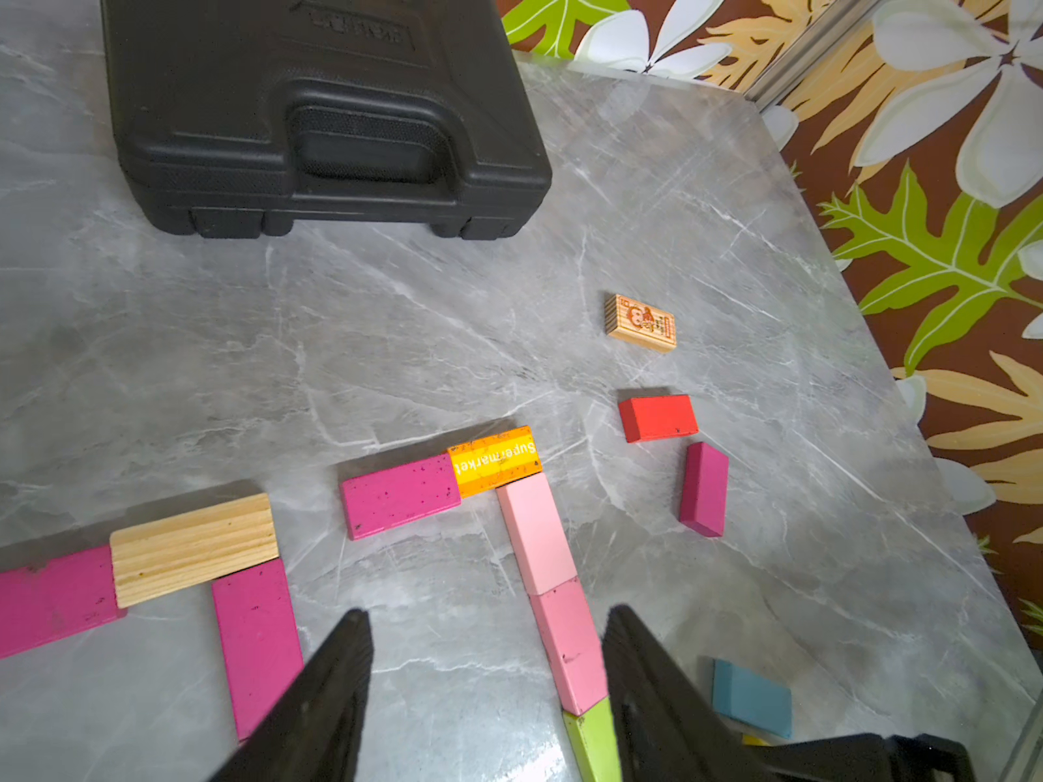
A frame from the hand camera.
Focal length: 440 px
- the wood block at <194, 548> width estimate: 1 inch
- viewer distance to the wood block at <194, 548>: 7 inches
